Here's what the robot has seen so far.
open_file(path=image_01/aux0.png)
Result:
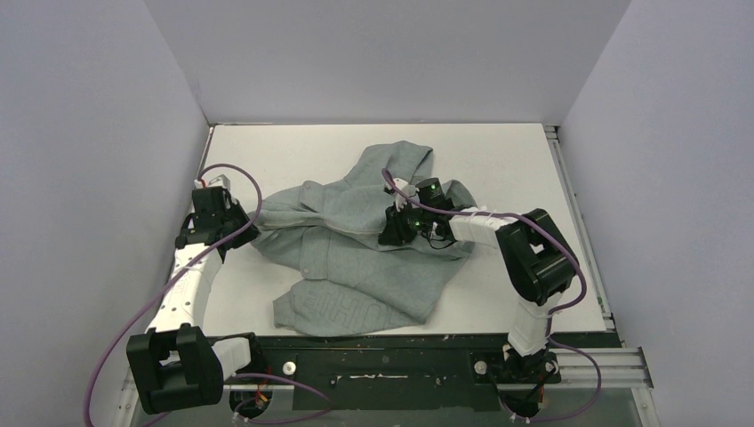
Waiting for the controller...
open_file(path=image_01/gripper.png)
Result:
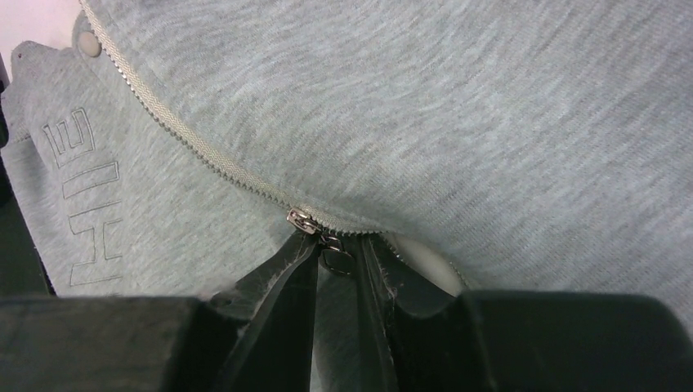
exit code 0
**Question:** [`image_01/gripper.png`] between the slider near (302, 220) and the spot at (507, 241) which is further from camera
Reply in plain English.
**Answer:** Comparing the slider near (302, 220) with the spot at (507, 241), the object at greater depth is the slider near (302, 220).

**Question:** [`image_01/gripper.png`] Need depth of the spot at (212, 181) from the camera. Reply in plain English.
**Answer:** From where the picture was taken, the spot at (212, 181) is about 0.180 m away.

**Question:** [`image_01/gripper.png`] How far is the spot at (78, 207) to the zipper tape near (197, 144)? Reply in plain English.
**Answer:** The distance from the spot at (78, 207) to the zipper tape near (197, 144) is 0.222 m.

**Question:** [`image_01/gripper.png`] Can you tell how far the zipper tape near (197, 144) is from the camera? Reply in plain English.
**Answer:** The zipper tape near (197, 144) lies at roughly 0.117 m from the camera.

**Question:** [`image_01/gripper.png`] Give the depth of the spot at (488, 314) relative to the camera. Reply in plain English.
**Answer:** The depth at the spot at (488, 314) is 0.033 m.

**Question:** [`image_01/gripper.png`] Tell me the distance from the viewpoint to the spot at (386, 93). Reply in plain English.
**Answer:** The camera is separated from the spot at (386, 93) by 0.110 m.

